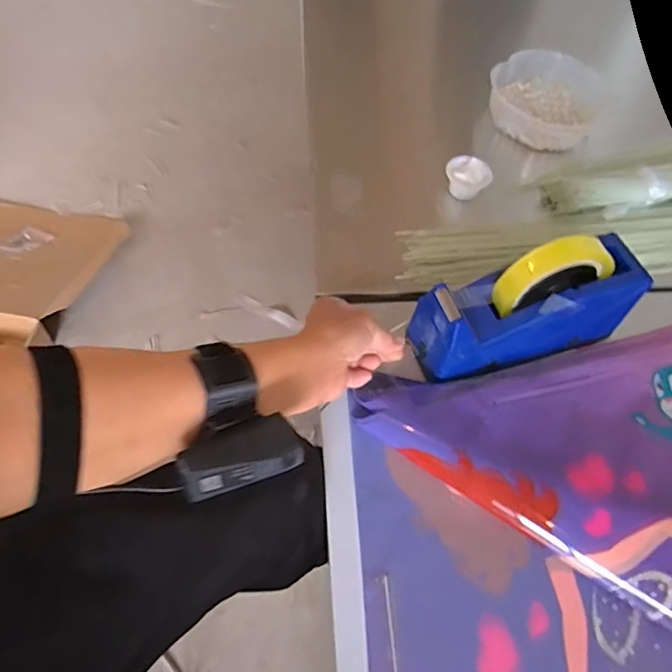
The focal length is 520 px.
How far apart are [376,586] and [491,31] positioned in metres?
1.891

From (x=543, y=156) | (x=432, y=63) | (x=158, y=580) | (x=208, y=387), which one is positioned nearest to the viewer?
(x=208, y=387)

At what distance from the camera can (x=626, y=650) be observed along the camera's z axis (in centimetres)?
39.4

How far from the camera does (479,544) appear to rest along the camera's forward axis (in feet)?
1.369

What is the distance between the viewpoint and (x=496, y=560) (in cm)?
41.5

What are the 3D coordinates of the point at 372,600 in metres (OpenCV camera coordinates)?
(0.029, 0.206, 0.405)

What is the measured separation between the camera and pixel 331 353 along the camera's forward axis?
1.234ft

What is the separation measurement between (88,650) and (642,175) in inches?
28.28

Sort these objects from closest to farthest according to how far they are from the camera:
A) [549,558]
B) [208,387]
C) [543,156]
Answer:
[208,387] < [549,558] < [543,156]

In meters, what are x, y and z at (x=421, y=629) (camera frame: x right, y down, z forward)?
(0.065, 0.224, 0.396)

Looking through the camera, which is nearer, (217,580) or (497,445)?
(217,580)

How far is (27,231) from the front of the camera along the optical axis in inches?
42.98

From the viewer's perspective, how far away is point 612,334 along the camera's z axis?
0.533 metres

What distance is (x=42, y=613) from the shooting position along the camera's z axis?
1.119ft

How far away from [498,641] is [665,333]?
34.5 cm

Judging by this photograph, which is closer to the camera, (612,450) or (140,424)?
(140,424)

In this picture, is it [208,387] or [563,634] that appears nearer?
[208,387]

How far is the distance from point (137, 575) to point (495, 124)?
0.668 meters

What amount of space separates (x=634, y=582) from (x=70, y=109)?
154.0 cm

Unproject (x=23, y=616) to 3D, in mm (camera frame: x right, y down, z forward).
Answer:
(-202, 182, 336)

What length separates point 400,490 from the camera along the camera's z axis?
1.459ft

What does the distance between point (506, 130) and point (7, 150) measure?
1226 millimetres

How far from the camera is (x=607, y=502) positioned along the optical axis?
1.342ft
